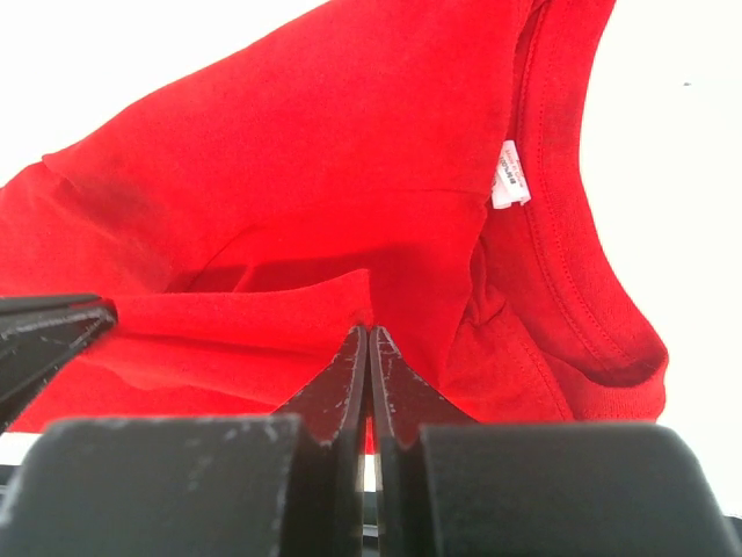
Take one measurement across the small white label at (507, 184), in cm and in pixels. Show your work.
True size ≈ 2.0 cm
Endpoints: (499, 153), (512, 203)
Apparent size = √((512 − 499)² + (203 − 153)²) = 52 px
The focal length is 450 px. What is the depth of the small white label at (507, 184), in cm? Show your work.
Depth = focal length × true size / apparent size = 450 × 2.0 / 52 = 17.3 cm
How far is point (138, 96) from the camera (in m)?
0.255
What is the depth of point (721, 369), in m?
0.179
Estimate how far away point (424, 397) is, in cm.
8.7
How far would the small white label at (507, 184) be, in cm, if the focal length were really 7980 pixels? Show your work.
Depth = focal length × true size / apparent size = 7980 × 2.0 / 52 = 306.9 cm
